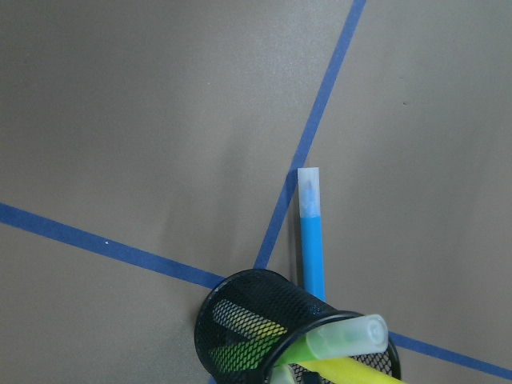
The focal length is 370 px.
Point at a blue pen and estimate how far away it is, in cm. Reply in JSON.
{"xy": [308, 176], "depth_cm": 26.6}
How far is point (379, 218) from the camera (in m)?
0.306
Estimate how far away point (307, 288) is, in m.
0.273
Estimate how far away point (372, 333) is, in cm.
15.7
